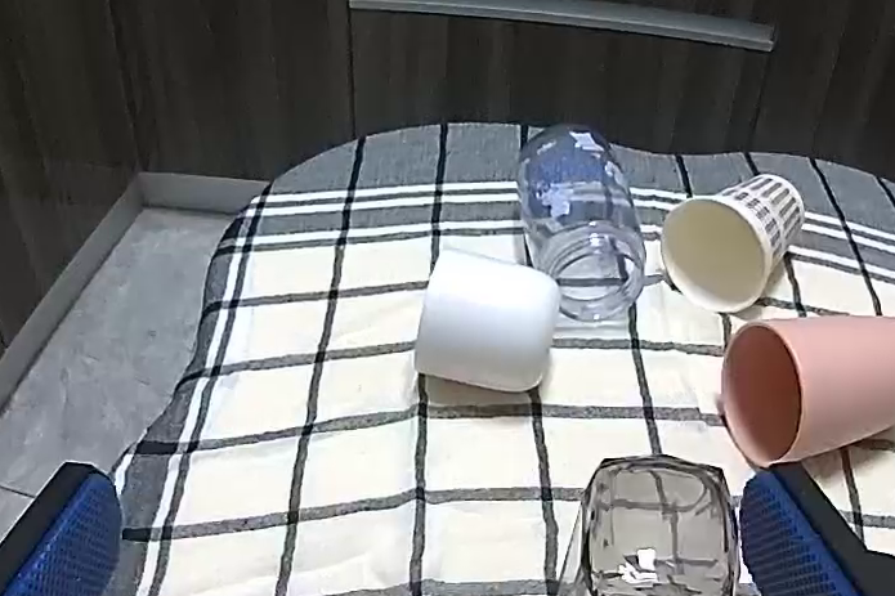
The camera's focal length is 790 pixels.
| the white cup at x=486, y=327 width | 64 millimetres |
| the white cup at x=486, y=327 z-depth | 378 millimetres |
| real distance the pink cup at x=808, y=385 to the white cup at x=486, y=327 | 157 millimetres |
